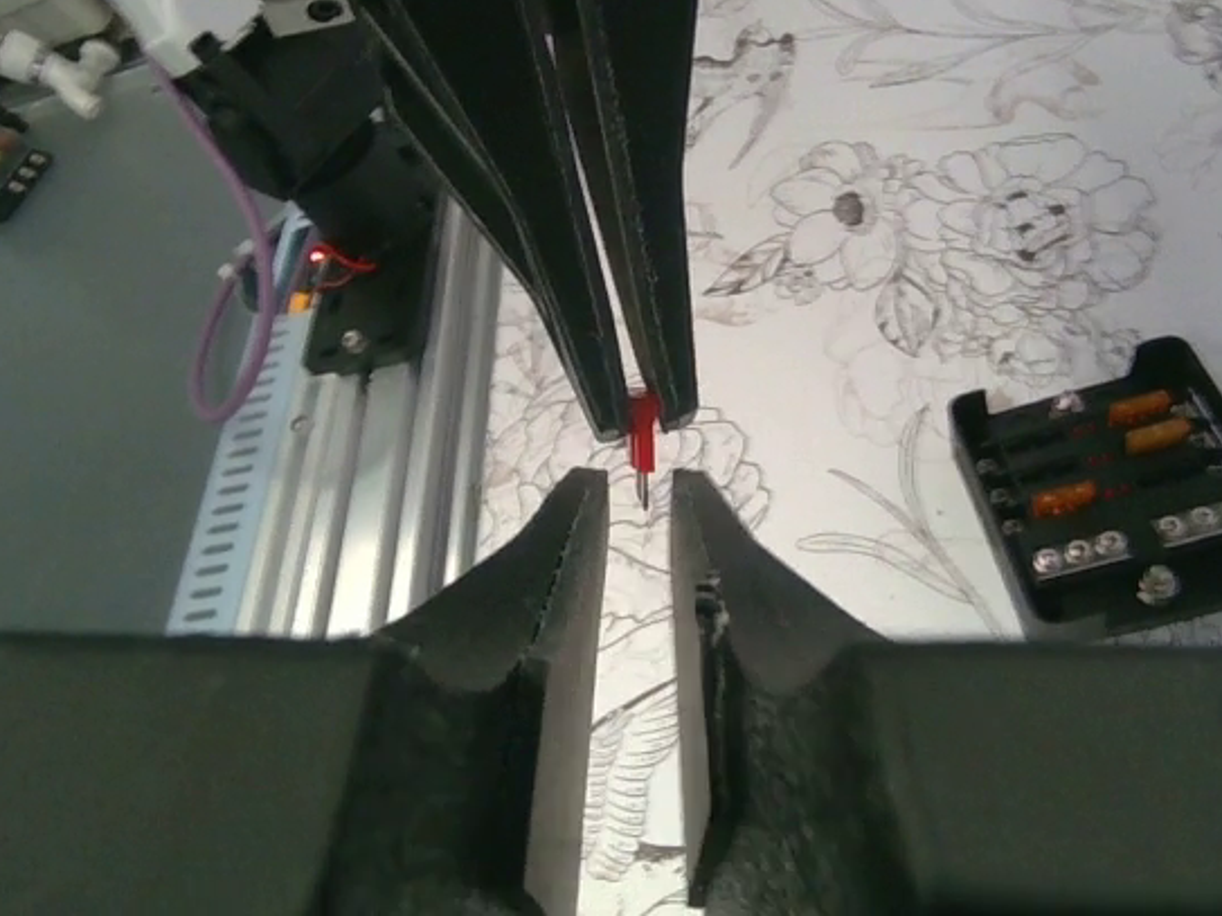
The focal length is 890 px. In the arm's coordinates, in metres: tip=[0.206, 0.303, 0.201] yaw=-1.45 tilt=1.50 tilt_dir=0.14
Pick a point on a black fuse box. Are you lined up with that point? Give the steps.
Black fuse box: pixel (1133, 509)
Going straight down, the gripper lands at: (794, 754)
Offset right in the picture ≈ 0.122 m
Offset up in the picture ≈ 0.062 m
Picture right, in the arm's axes = (cos(yaw), sin(yaw)) = (cos(-1.45), sin(-1.45)) = (0.121, -0.993)
Picture up, in the arm's axes = (-sin(yaw), cos(yaw)) = (0.993, 0.121)
Move = offset right · picture right + offset up · picture up = 0.122 · (0.121, -0.993) + 0.062 · (0.993, 0.121) = (0.076, -0.114) m
Goal = tip + move = (0.206, 0.303) + (0.076, -0.114) = (0.282, 0.189) m
Distance to move = √(0.076² + (-0.114)²) = 0.137 m
Lined up (within 0.02 m)? 0.137 ≥ 0.02, so no
